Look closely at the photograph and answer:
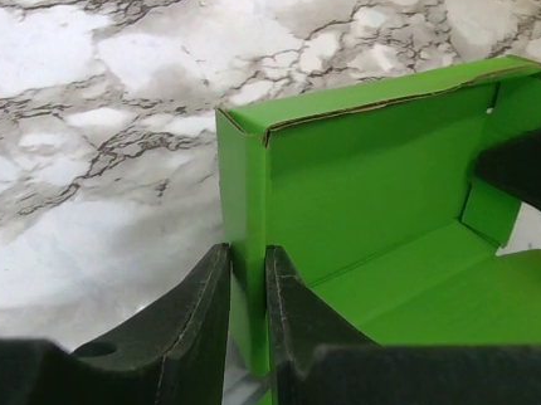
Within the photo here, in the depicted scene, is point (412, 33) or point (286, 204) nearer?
point (286, 204)

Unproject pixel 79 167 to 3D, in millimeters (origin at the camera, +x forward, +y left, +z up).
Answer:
(174, 67, 12)

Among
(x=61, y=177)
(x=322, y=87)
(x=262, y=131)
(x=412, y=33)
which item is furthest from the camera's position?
(x=412, y=33)

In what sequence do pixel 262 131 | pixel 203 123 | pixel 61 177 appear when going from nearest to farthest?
1. pixel 262 131
2. pixel 61 177
3. pixel 203 123

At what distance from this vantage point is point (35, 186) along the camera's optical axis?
16.6 cm

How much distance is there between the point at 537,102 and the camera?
186 millimetres

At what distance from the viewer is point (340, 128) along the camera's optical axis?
0.159 m

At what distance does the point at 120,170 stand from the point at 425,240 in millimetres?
128

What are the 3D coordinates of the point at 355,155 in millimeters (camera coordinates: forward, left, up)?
(168, -29, 16)

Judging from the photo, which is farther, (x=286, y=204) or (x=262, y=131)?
(x=286, y=204)

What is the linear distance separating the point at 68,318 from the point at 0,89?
0.281 feet

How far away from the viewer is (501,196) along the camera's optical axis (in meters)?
0.207

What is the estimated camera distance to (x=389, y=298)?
7.27 inches

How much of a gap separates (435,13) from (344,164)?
176 millimetres

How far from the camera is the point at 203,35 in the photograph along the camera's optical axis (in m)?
0.218

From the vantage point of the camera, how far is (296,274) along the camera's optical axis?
0.118 m

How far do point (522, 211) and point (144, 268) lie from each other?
0.194 metres

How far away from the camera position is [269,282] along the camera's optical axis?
0.367ft

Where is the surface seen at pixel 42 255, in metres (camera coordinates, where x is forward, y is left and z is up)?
(0.158, 0.074, -0.017)

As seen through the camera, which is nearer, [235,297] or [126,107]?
[235,297]

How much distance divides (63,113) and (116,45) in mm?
39

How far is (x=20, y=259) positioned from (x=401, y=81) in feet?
0.440

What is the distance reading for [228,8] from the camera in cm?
23.0
